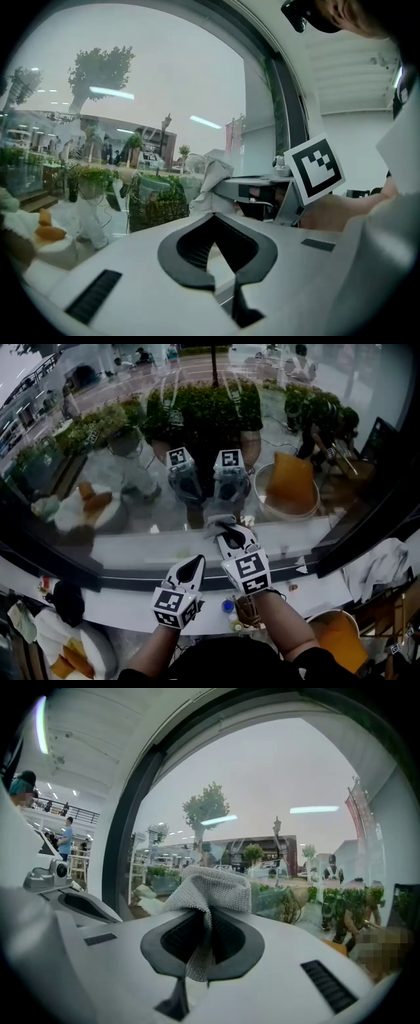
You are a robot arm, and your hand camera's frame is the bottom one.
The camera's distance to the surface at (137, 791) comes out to 28.9 inches.
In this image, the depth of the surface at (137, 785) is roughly 28.4 inches.
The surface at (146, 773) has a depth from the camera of 29.7 inches.
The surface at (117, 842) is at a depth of 25.2 inches.
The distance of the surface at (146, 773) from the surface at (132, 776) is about 6.0 inches.
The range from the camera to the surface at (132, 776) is 26.0 inches.
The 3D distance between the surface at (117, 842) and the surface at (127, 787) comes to 20.6 inches.
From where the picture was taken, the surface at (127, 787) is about 25.4 inches away.
